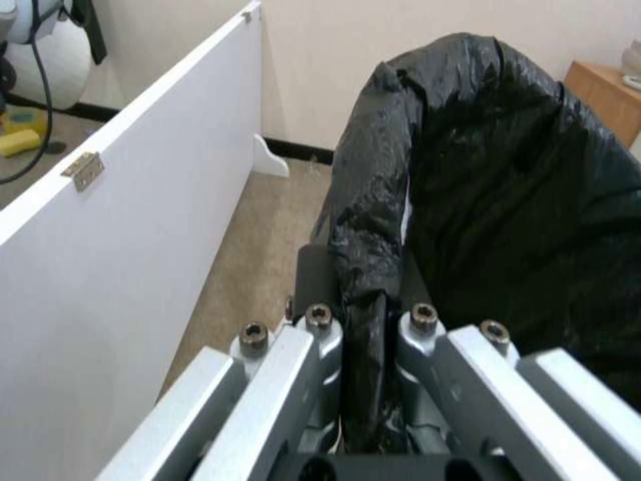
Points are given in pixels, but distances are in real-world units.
Going straight from the spot at pixel column 615, row 61 to the spot at pixel column 31, row 209 covers 58.7 in.
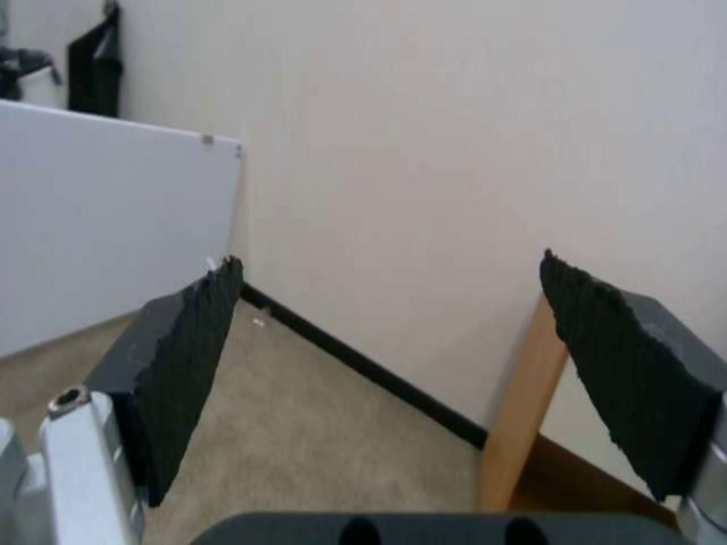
Going straight from the spot at pixel column 681, row 187 to the spot at pixel column 263, row 465 covers 43.2 in.
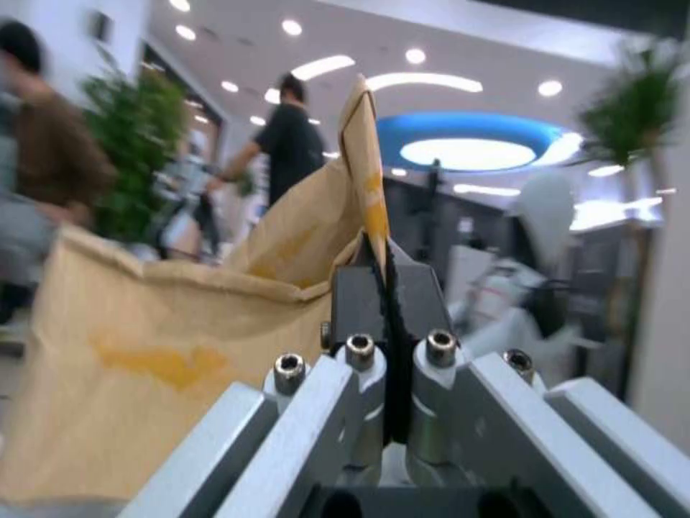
Going straight from the spot at pixel column 563, row 43 to the spot at pixel column 30, row 252 covers 171.6 in.
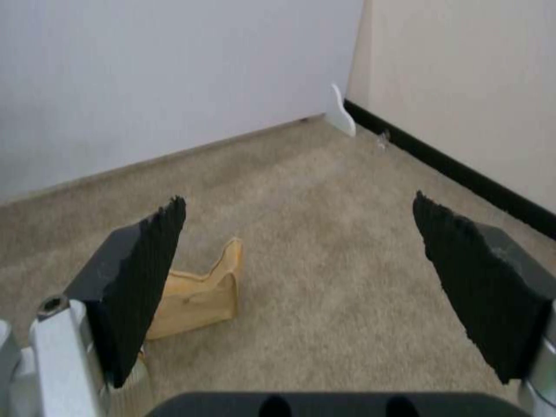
Going straight from the spot at pixel column 70, row 70 to the spot at pixel column 262, row 372 covers 20.8 in.
